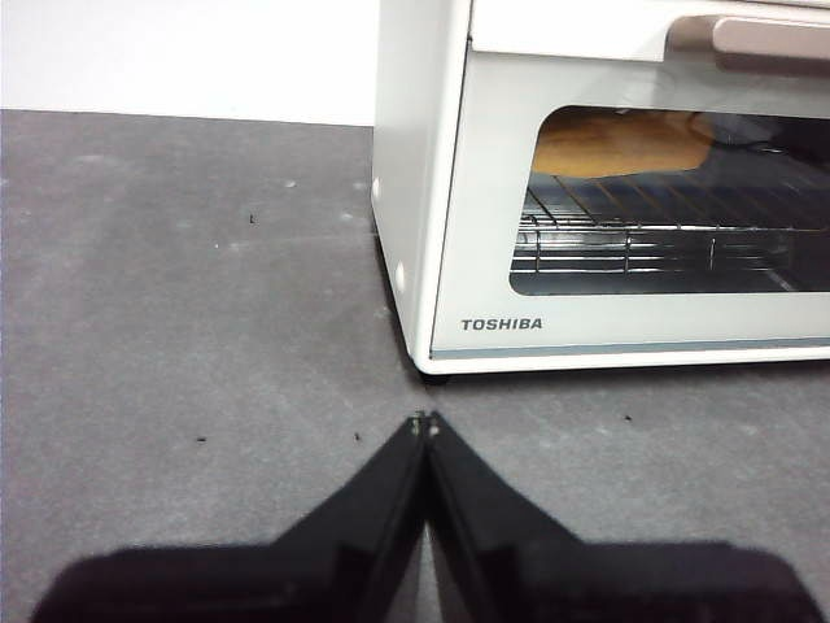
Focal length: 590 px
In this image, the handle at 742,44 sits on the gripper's right.
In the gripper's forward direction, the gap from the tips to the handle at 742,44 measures 110 millimeters.
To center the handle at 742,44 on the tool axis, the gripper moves 104 millimeters to the right and 85 millimeters up.
